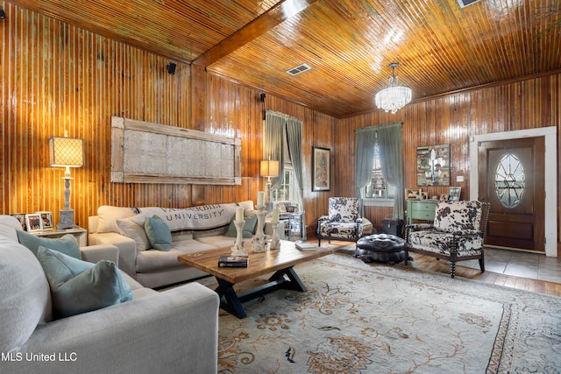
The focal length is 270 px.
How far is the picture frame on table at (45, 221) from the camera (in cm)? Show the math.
Endpoints: (44, 211), (44, 230)
Actual size ≈ 20.6 cm
Size in the image = 230 − 211 = 19 px
Depth = focal length × actual size ÷ size in the image = 270 × 20.6 ÷ 19 = 292.7 cm
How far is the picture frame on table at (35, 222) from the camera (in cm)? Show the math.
Endpoints: (34, 213), (34, 231)
Actual size ≈ 19.6 cm
Size in the image = 231 − 213 = 18 px
Depth = focal length × actual size ÷ size in the image = 270 × 19.6 ÷ 18 = 294.0 cm
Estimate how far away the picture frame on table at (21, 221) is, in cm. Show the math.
Endpoints: (23, 213), (23, 230)
Actual size ≈ 17.5 cm
Size in the image = 230 − 213 = 17 px
Depth = focal length × actual size ÷ size in the image = 270 × 17.5 ÷ 17 = 277.9 cm
